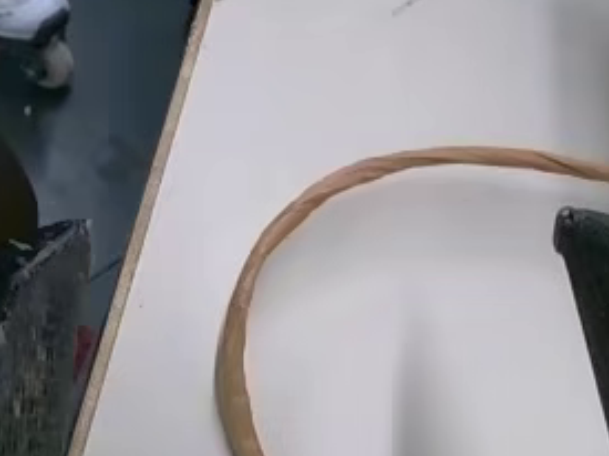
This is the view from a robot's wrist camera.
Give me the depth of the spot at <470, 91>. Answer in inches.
Its depth is about 7.7 inches.
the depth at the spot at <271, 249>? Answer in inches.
Its depth is about 6.2 inches.
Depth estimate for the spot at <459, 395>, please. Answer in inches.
I'd estimate 6.4 inches.
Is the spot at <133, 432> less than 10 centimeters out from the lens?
Nope
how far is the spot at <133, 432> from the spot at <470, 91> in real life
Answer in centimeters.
I'd say 10.5 centimeters.
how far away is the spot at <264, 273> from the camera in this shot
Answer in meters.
It's 0.160 meters away.
